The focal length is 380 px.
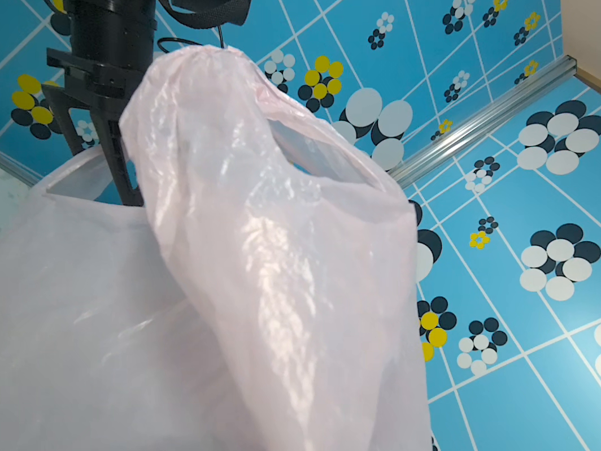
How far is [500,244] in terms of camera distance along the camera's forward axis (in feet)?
2.23

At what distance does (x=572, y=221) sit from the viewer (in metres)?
0.63

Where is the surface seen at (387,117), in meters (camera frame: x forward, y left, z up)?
(0.788, -0.187, 0.210)

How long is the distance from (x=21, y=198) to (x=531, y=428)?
822mm

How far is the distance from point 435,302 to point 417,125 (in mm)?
362

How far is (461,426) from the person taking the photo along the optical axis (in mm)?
560

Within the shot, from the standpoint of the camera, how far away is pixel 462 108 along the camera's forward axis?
81.2 centimetres

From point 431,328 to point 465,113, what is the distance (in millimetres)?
456

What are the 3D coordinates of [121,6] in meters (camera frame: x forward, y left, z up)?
(0.294, 0.127, 0.147)

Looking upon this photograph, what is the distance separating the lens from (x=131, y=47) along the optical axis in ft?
0.99

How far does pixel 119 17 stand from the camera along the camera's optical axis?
29.5cm

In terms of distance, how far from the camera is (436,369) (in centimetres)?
62.7

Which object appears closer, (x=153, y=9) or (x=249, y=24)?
(x=153, y=9)

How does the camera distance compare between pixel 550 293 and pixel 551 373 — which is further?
pixel 550 293

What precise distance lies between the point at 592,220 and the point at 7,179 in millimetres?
943

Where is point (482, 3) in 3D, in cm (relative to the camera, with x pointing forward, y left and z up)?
(68.4, -33.5, 38.2)

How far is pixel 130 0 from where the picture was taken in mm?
296

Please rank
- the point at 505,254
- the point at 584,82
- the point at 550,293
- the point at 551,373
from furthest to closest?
the point at 584,82 → the point at 505,254 → the point at 550,293 → the point at 551,373

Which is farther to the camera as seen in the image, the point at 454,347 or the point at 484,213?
the point at 484,213

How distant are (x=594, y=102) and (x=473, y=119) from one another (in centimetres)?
23.3

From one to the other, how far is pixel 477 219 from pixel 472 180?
0.316 ft

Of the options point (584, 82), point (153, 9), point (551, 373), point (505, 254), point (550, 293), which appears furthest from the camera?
point (584, 82)

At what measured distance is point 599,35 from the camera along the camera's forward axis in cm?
67.3
